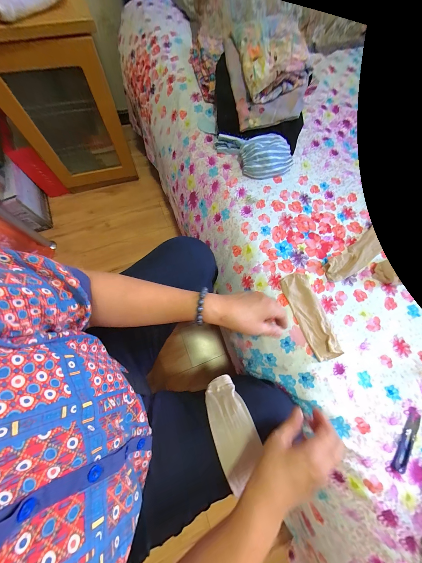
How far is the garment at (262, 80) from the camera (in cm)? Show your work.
Opposite edges: (267, 15), (267, 126)
Physical size ≈ 25.6 cm
Apparent size = 126 - 15 = 111 px
Focal length ≈ 200 px
Depth = focal length * physical size / apparent size = 200 * 25.6 / 111 = 46.1 cm
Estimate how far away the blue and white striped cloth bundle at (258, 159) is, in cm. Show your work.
Opposite edges: (216, 151), (291, 151)
Physical size ≈ 18.8 cm
Apparent size = 291 - 216 = 75 px
Depth = focal length * physical size / apparent size = 200 * 18.8 / 75 = 50.1 cm
